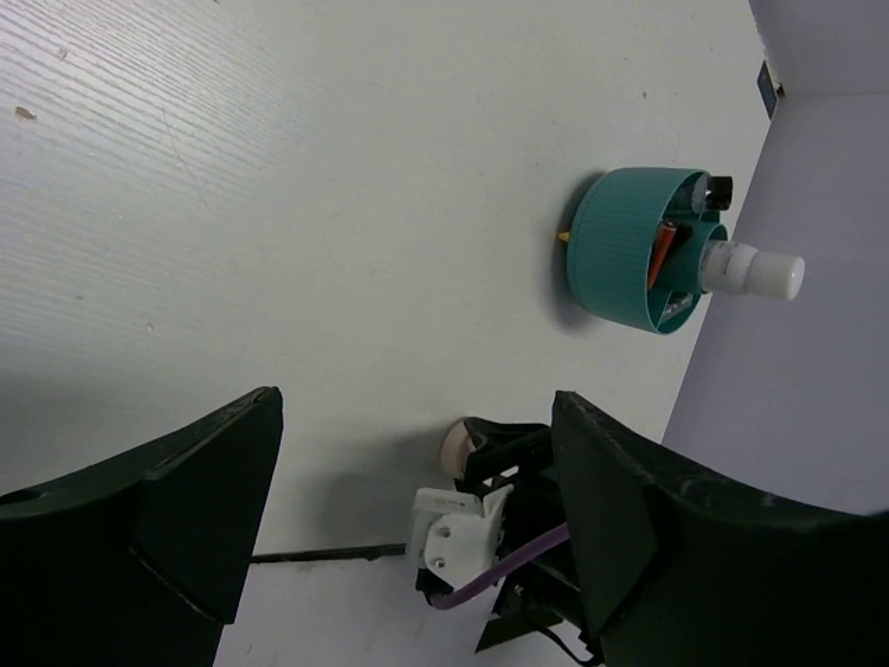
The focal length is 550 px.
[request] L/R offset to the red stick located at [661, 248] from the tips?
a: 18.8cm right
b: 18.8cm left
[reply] a
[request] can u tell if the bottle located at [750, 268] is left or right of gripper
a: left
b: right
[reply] b
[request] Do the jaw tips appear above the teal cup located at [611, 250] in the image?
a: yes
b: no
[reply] b
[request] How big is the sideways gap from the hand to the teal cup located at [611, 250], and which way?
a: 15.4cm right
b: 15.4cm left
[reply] a
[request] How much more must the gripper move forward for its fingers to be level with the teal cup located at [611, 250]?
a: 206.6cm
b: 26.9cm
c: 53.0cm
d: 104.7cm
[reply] b
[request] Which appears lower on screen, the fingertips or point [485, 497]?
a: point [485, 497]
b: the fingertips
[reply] a
